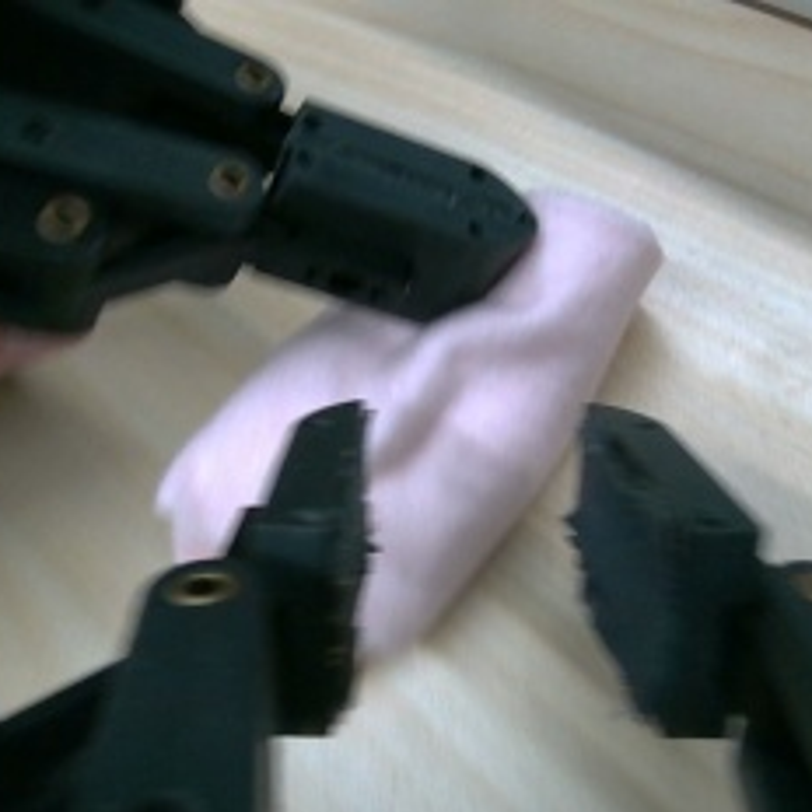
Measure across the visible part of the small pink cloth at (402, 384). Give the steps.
True size: about 4.6 cm
Edges: (322, 318), (536, 493)
Size in pixels = sqrt((536 - 322)^2 + (493 - 318)^2) = 276 px
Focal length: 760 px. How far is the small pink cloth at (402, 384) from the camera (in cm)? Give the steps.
Depth = focal length * true size / size in pixels = 760 * 4.6 / 276 = 12.7 cm
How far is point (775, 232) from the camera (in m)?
0.143
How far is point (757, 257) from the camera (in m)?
0.142
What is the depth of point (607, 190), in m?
0.157
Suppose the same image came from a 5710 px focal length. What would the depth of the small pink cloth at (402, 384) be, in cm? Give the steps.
Depth = focal length * true size / size in pixels = 5710 * 4.6 / 276 = 95.2 cm
